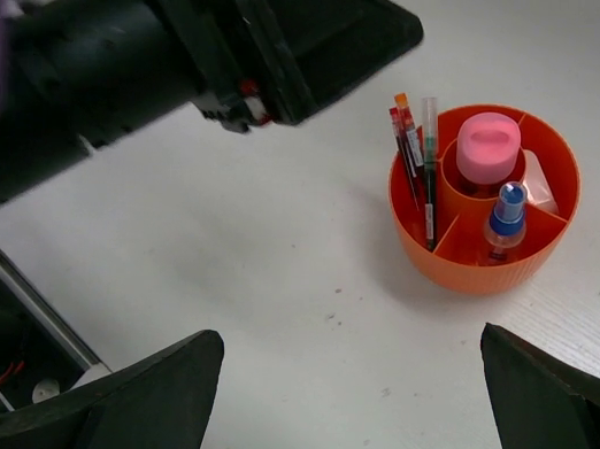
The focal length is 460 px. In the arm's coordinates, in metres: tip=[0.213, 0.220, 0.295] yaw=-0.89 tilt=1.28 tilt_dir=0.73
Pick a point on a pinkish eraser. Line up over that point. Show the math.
Pinkish eraser: pixel (487, 142)
Going straight down, the gripper lands at: (410, 420)
Gap right in the image ≈ 0.070 m
Gap up in the image ≈ 0.157 m
Image right, in the arm's axes = (cos(yaw), sin(yaw)) = (cos(-0.89), sin(-0.89)) = (0.629, -0.777)
Image up, in the arm's axes = (-sin(yaw), cos(yaw)) = (0.777, 0.629)
Move = gap right · image right + gap up · image up = 0.070 · (0.629, -0.777) + 0.157 · (0.777, 0.629) = (0.166, 0.044) m
Goal = tip + move = (0.213, 0.220) + (0.166, 0.044) = (0.379, 0.264) m
Distance to move = √(0.166² + 0.044²) = 0.172 m
Lined up before moving (within 0.02 m)? 0.172 ≥ 0.02, so no
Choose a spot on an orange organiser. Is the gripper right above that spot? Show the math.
Orange organiser: pixel (452, 266)
Going straight down, the gripper lands at: (410, 420)
Gap right in the image ≈ 0.043 m
Gap up in the image ≈ 0.102 m
Image right, in the arm's axes = (cos(yaw), sin(yaw)) = (cos(-0.89), sin(-0.89)) = (0.629, -0.777)
Image up, in the arm's axes = (-sin(yaw), cos(yaw)) = (0.777, 0.629)
Move = gap right · image right + gap up · image up = 0.043 · (0.629, -0.777) + 0.102 · (0.777, 0.629) = (0.106, 0.031) m
Goal = tip + move = (0.213, 0.220) + (0.106, 0.031) = (0.319, 0.251) m
Distance to move = √(0.106² + 0.031²) = 0.110 m
Lined up (within 0.02 m)? 0.110 ≥ 0.02, so no
